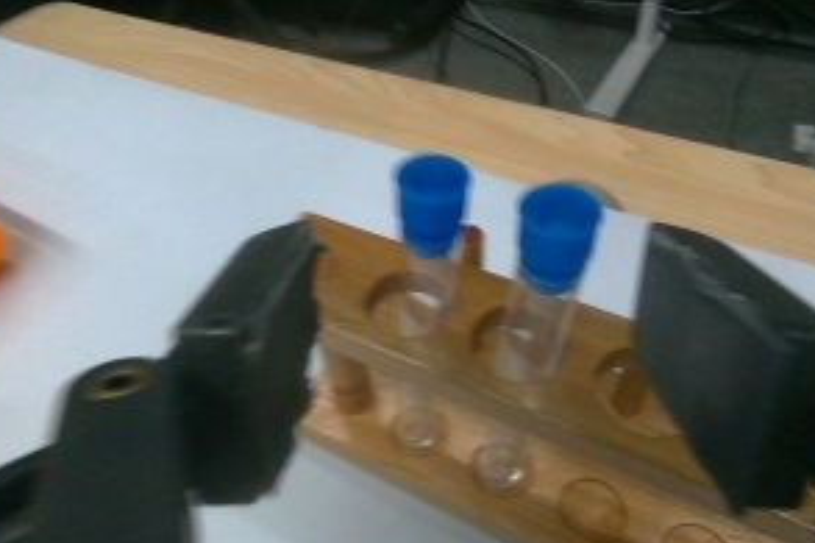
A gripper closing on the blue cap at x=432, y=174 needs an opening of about 1.3 cm.
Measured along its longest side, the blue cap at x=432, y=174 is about 2.2 cm.
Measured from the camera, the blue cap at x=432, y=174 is 12.9 cm away.
